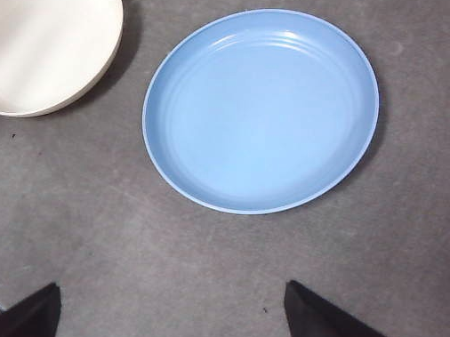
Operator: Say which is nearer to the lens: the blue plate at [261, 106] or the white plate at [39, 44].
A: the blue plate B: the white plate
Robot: A: the blue plate
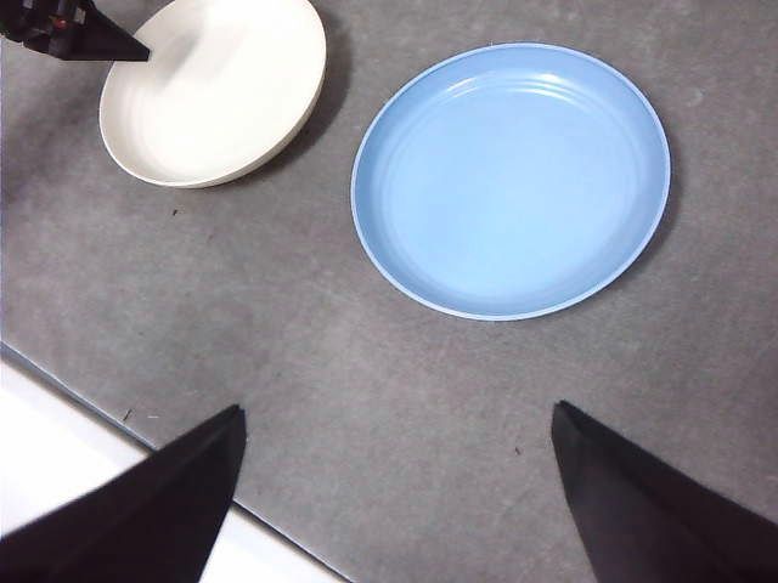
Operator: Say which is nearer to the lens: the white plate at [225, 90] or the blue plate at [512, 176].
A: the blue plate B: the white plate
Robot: A: the blue plate
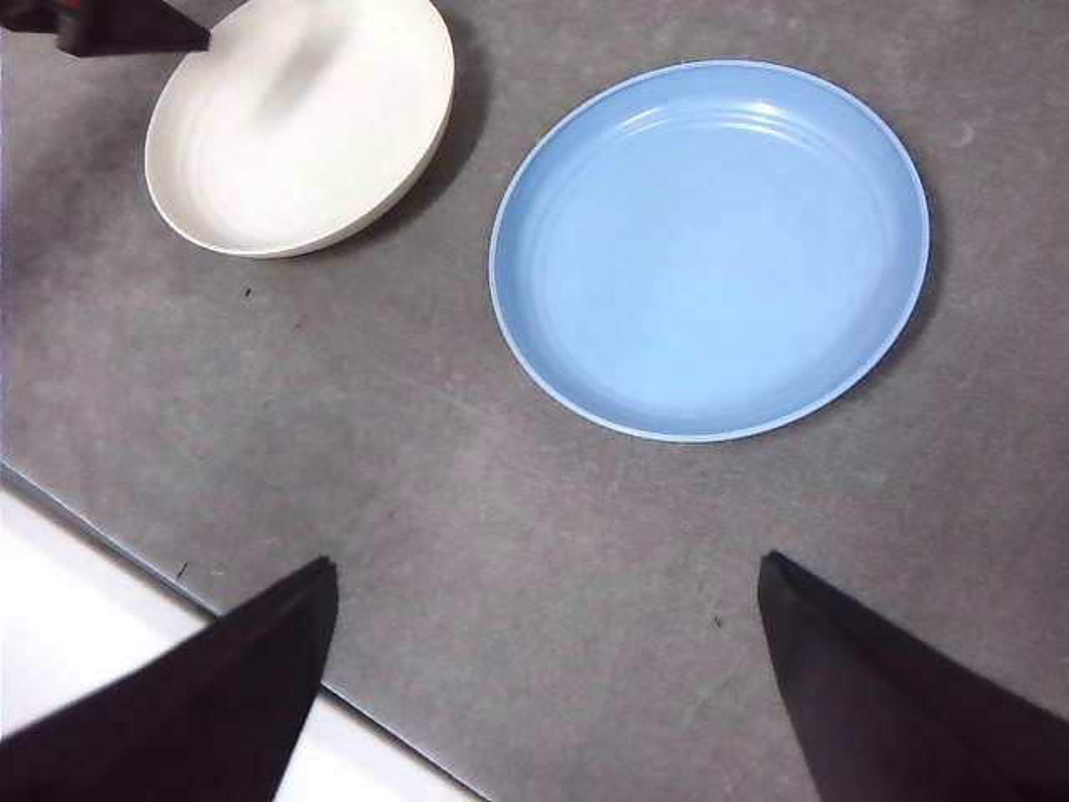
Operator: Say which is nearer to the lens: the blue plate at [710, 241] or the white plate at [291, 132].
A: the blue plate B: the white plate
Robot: A: the blue plate
